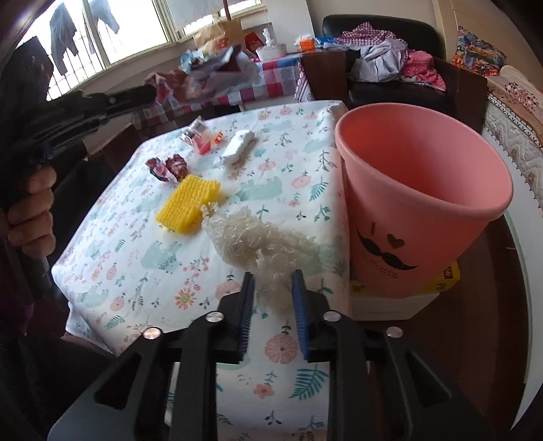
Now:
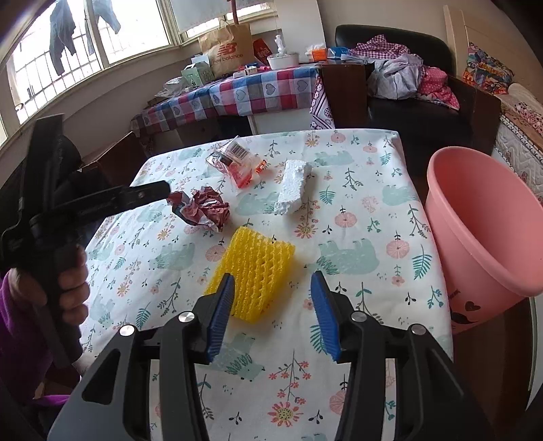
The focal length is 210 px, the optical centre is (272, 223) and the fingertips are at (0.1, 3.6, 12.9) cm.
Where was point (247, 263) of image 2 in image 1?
[186, 195]
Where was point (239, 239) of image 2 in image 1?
[185, 182]
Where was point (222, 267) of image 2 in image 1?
[171, 201]
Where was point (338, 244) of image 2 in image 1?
[255, 181]
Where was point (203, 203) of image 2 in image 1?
[171, 165]
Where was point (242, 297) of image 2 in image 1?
[176, 216]
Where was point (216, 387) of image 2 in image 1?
[150, 280]
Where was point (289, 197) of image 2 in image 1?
[226, 154]
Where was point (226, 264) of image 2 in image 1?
[173, 198]
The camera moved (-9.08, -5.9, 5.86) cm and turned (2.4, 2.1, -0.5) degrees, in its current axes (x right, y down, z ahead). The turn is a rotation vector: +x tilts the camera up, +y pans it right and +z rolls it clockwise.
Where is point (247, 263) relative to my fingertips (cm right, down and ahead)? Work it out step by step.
In image 1: (186, 195)
Lens distortion: too large to triangulate
Depth by eye ≈ 17.5 cm
Right of the camera = (x − centre x) × depth ÷ focal length = (247 − 272) × 17.5 ÷ 210 = -2.1 cm
Down from the camera = (y − centre y) × depth ÷ focal length = (263 − 223) × 17.5 ÷ 210 = 3.3 cm
From the fingertips = (right, down, depth) − fingertips = (-2.1, 3.3, 17.5) − (0.1, 3.6, 12.9) = (-2.2, -0.3, 4.6) cm
Between the fingers? no
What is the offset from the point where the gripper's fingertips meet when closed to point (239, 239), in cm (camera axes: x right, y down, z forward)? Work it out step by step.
In image 1: (185, 182)
Lens distortion: too large to triangulate
Depth by eye ≈ 18.9 cm
Right of the camera = (x − centre x) × depth ÷ focal length = (239 − 272) × 18.9 ÷ 210 = -3.0 cm
Down from the camera = (y − centre y) × depth ÷ focal length = (239 − 223) × 18.9 ÷ 210 = 1.4 cm
From the fingertips = (right, down, depth) − fingertips = (-3.0, 1.4, 18.9) − (0.1, 3.6, 12.9) = (-3.1, -2.2, 6.0) cm
Between the fingers? no
